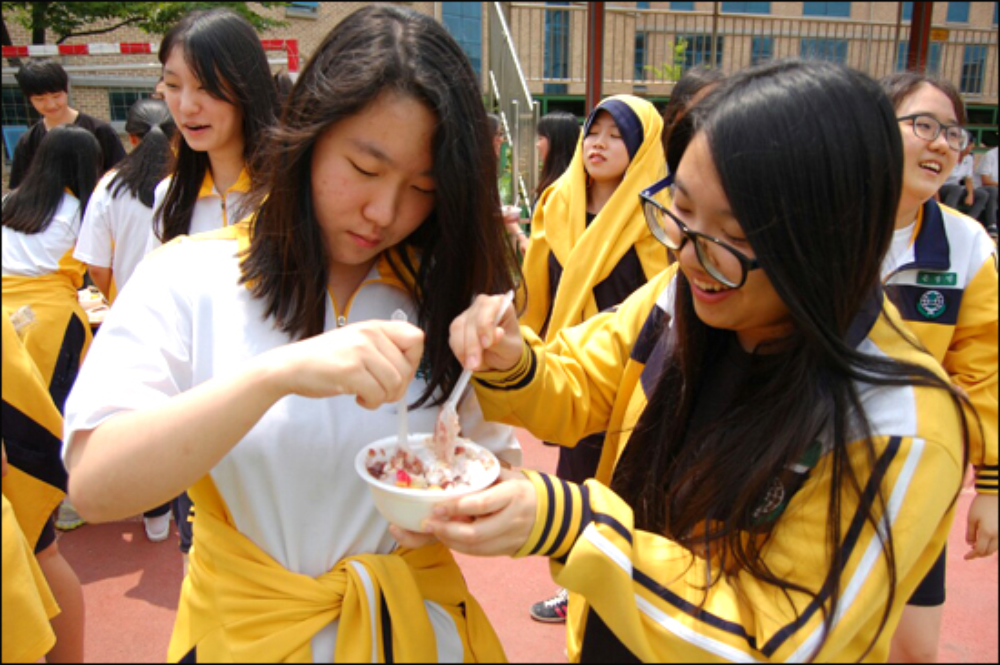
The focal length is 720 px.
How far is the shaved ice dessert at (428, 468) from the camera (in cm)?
106.9
